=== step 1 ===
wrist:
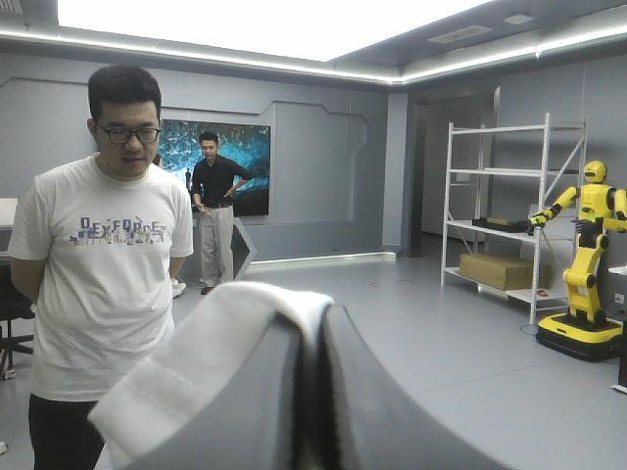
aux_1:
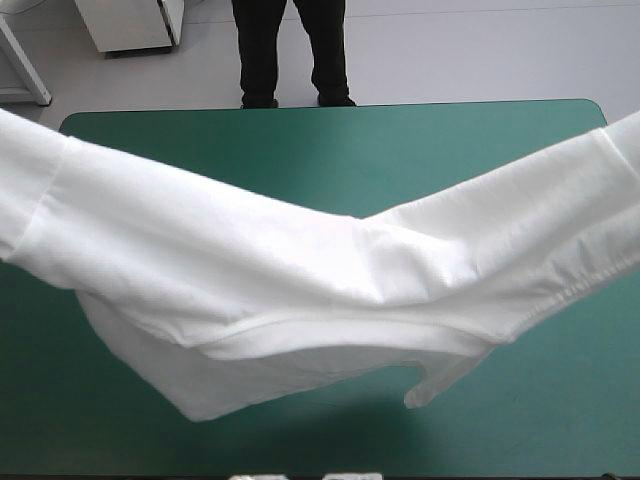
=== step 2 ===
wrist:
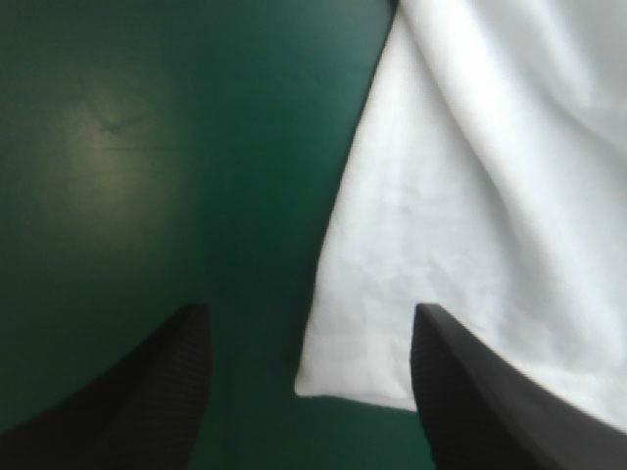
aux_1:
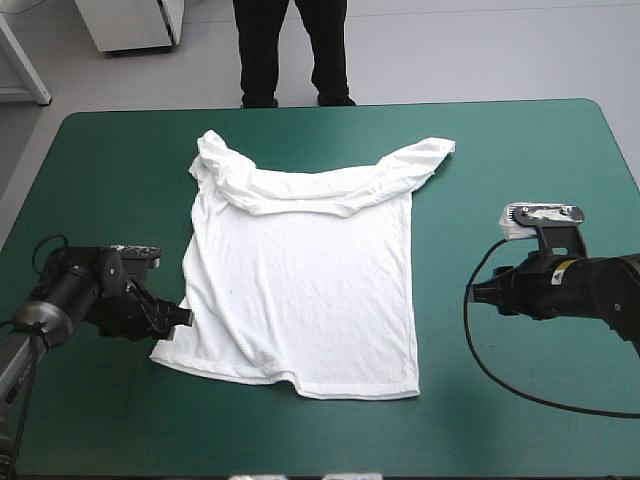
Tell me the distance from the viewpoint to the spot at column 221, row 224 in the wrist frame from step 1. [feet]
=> 16.0
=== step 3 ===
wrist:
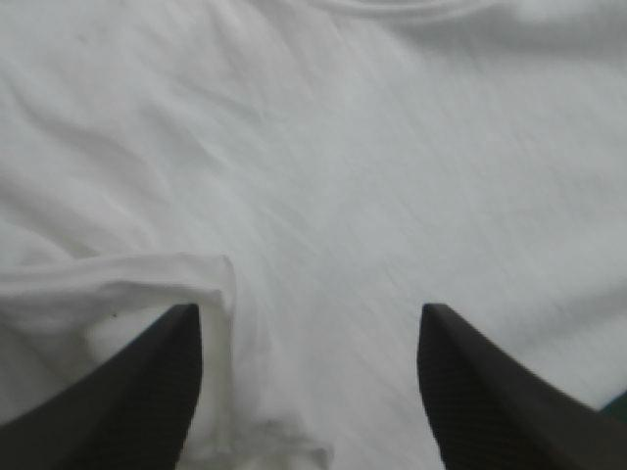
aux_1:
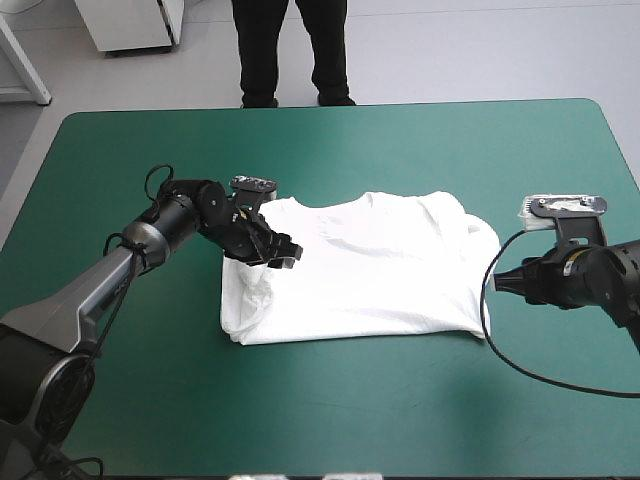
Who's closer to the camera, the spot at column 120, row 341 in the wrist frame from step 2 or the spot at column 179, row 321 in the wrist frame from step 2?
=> spot at column 179, row 321 in the wrist frame from step 2
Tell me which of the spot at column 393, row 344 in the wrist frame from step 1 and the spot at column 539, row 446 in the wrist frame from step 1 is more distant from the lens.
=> spot at column 393, row 344 in the wrist frame from step 1
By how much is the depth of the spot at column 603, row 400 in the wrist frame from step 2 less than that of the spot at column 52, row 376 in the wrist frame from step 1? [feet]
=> 3.9
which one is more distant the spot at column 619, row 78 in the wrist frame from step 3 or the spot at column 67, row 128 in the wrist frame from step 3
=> spot at column 619, row 78 in the wrist frame from step 3
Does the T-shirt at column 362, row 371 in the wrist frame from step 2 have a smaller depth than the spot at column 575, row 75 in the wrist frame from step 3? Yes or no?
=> yes
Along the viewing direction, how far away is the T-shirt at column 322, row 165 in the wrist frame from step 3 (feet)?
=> 0.6
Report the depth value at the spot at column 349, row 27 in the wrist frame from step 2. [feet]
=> 0.4
